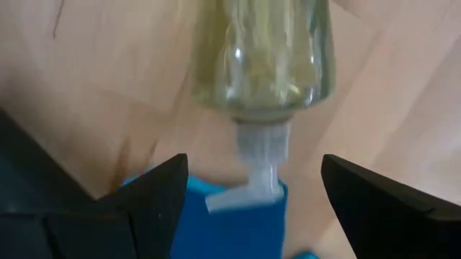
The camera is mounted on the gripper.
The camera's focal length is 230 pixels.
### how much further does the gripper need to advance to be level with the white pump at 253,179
~1.4 inches.

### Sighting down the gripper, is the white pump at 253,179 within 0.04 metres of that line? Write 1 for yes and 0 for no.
1

